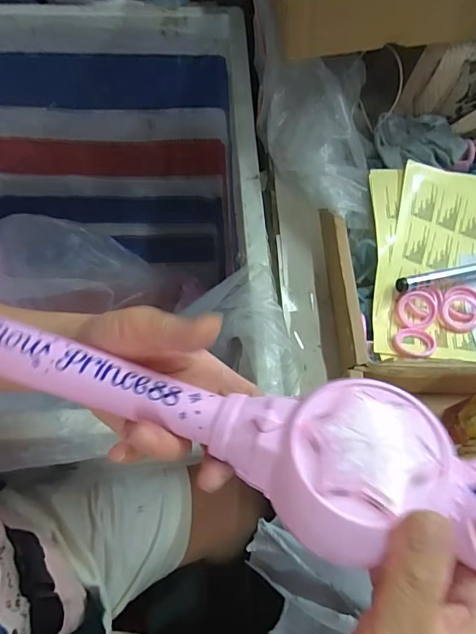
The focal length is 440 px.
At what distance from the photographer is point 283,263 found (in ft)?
1.626

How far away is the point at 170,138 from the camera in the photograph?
0.834 m

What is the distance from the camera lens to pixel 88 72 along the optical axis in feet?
2.386

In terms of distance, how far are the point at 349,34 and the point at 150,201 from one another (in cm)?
60.7

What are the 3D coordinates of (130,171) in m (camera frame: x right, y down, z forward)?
(-0.213, -0.281, 0.894)

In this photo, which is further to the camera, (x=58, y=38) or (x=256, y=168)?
(x=58, y=38)

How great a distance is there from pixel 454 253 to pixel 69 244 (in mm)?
643

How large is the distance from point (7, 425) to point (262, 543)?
0.236 meters

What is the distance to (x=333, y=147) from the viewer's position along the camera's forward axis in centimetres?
47.4

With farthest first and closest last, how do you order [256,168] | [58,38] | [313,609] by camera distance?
[58,38] > [256,168] > [313,609]

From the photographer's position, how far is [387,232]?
1.493ft

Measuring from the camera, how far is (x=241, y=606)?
98.3 cm

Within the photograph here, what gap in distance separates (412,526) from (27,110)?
0.856 metres

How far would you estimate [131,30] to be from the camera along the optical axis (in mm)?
677

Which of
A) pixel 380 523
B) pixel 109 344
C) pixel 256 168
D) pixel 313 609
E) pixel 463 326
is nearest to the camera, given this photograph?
pixel 380 523

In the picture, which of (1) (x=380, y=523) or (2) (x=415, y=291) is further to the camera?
(2) (x=415, y=291)

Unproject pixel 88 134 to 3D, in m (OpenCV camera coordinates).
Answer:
(-0.267, -0.321, 0.817)

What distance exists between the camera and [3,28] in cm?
66.4

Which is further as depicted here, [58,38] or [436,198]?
[58,38]

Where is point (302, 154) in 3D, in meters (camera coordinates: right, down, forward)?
(0.067, -0.168, 0.482)

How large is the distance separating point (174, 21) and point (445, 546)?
2.422 ft

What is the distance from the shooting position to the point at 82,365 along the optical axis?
0.242 meters

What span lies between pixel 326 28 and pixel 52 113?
548 millimetres
